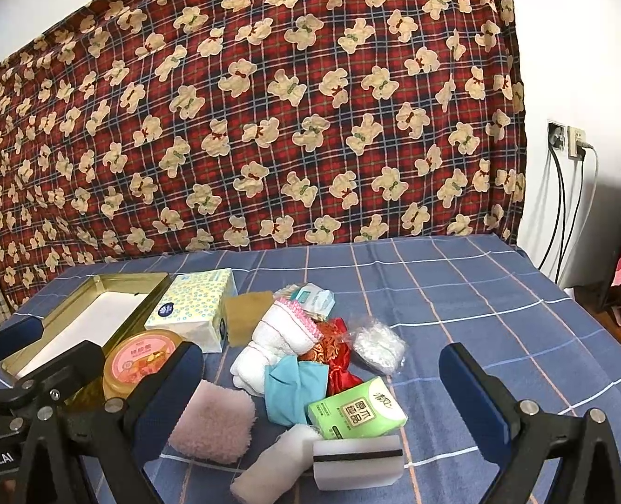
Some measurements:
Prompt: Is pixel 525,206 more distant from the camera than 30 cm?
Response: yes

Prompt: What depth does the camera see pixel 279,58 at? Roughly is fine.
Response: 44 cm

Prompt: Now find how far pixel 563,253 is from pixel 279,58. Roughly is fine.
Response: 88 cm

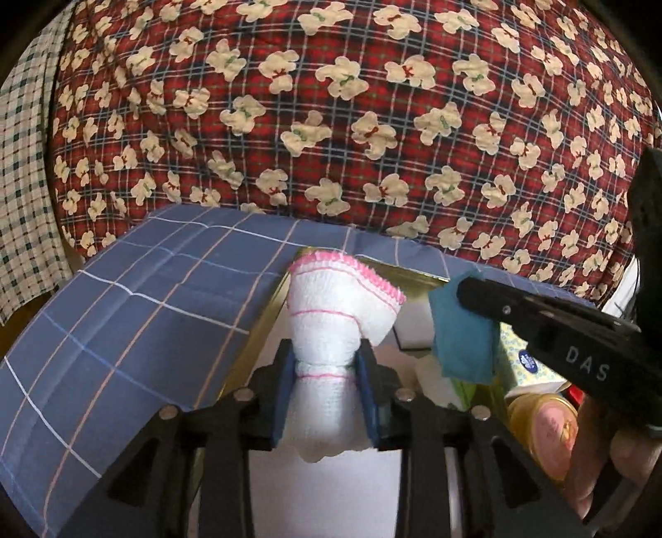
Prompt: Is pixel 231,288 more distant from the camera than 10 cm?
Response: yes

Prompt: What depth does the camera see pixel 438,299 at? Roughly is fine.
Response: 15 cm

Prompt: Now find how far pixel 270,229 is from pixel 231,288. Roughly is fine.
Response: 16 cm

